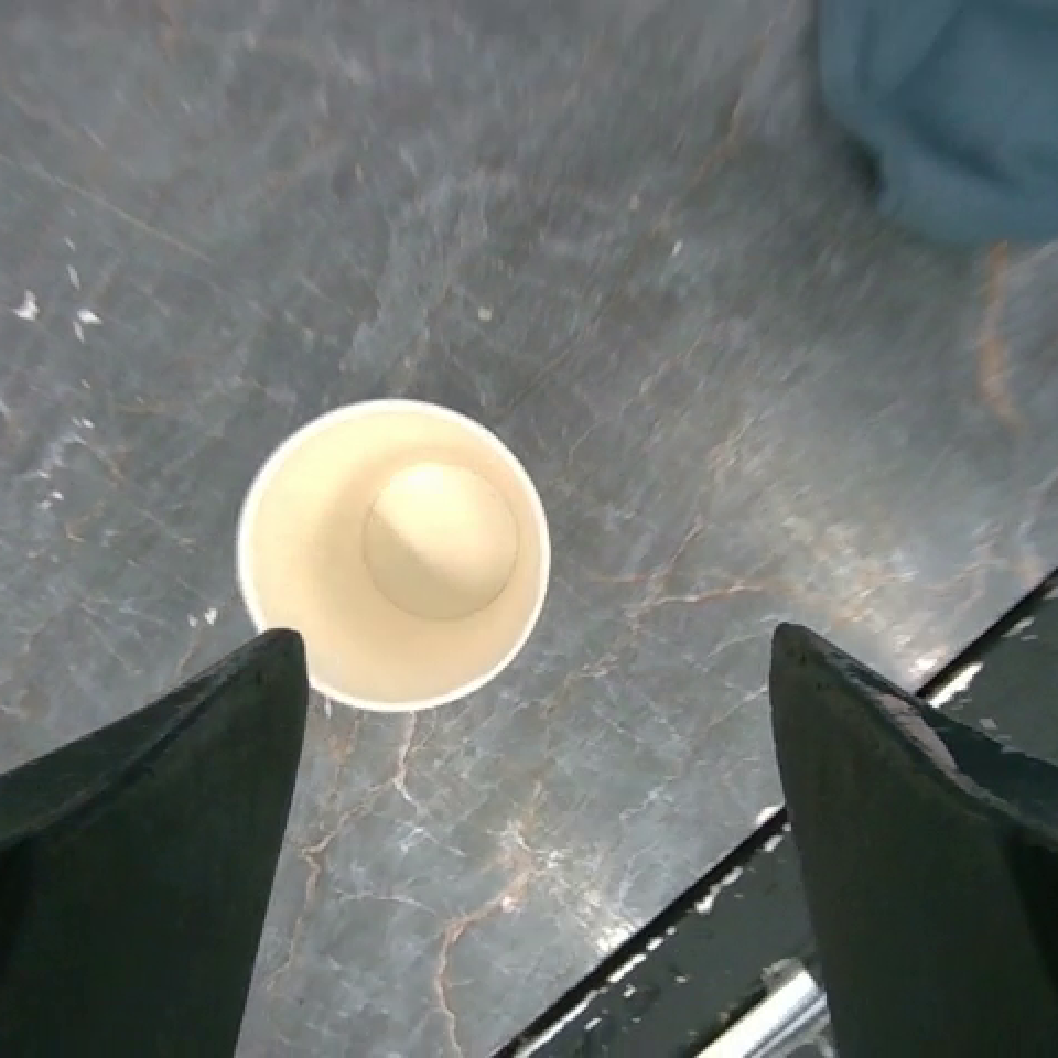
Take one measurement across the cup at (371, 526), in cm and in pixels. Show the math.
Physical size ≈ 8.9 cm
Edges: (287, 439), (506, 666)
Apparent size = √((506 − 287)² + (666 − 439)²) = 315 px
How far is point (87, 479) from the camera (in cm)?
38.2
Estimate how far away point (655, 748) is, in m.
0.380
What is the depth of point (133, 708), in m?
0.384
